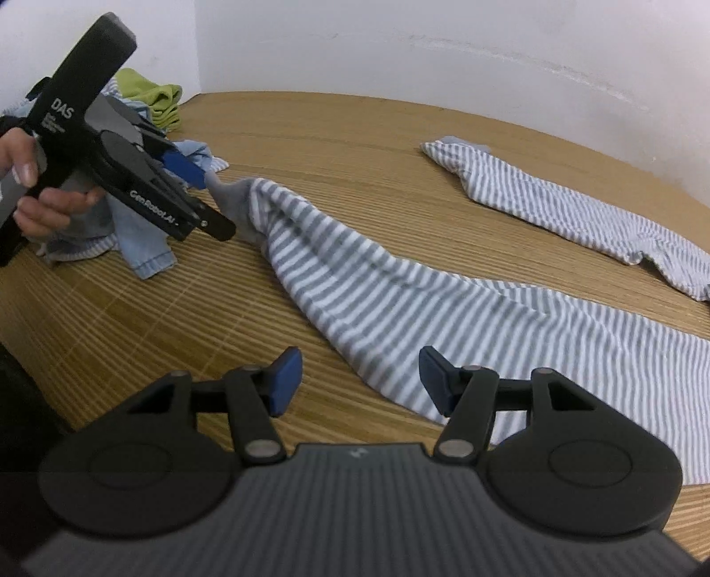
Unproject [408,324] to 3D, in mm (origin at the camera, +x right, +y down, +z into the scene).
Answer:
(30, 12, 215)

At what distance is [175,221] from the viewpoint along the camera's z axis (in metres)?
0.194

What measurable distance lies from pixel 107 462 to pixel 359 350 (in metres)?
0.157

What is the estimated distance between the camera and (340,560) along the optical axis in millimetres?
36

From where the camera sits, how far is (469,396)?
8.3 cm

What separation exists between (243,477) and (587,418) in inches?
3.00

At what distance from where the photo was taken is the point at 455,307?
224mm

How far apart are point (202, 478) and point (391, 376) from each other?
145 millimetres

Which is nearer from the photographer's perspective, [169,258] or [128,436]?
[128,436]

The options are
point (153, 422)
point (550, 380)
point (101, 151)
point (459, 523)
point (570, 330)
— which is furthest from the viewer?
point (570, 330)

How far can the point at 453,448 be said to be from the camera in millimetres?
61

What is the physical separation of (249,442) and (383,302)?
171 millimetres

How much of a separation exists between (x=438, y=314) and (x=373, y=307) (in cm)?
4.4

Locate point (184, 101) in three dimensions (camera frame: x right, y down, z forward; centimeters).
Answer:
(-49.0, -56.4, 68.5)

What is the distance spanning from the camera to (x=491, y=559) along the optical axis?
0.111 feet

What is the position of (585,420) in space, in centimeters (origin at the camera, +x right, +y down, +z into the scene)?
(5.3, 2.7, 6.2)

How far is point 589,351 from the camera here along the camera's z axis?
0.663 ft

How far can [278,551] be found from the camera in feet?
0.119

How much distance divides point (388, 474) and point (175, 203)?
0.700 feet

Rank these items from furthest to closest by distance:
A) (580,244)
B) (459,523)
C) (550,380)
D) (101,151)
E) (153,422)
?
(580,244) > (101,151) > (550,380) > (153,422) > (459,523)

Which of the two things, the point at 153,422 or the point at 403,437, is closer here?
the point at 153,422

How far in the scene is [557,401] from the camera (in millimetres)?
82
